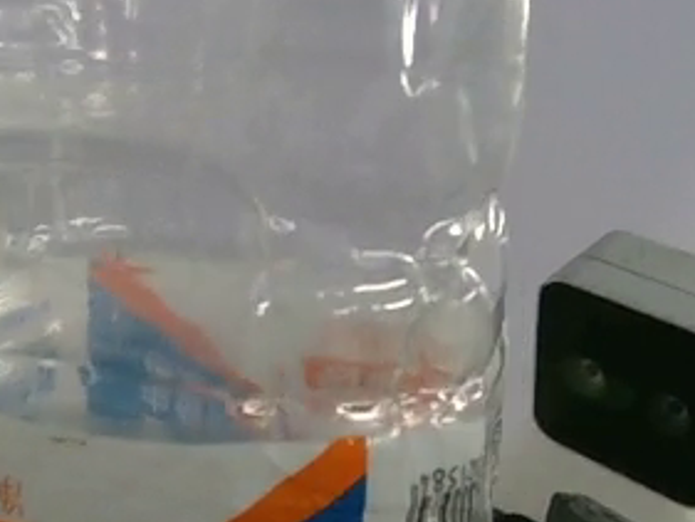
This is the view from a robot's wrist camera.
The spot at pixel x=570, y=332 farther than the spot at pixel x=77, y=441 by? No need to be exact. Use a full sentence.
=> The spot at pixel x=570, y=332 is more remote from the camera than the spot at pixel x=77, y=441 by 0.12m.
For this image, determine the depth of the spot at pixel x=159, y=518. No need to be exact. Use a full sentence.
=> The image puts the spot at pixel x=159, y=518 at a depth of 0.08m.
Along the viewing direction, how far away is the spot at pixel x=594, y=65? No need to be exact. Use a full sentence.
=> From the viewpoint of this photo, the spot at pixel x=594, y=65 is 0.81m away.
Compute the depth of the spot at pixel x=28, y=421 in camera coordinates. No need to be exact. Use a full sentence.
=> The estimated depth of the spot at pixel x=28, y=421 from the camera is 0.09m.
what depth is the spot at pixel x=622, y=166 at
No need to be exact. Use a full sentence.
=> The range from the camera to the spot at pixel x=622, y=166 is 0.82m.
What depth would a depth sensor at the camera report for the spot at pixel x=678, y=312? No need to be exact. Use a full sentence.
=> The spot at pixel x=678, y=312 appears at a camera distance of 0.19m.
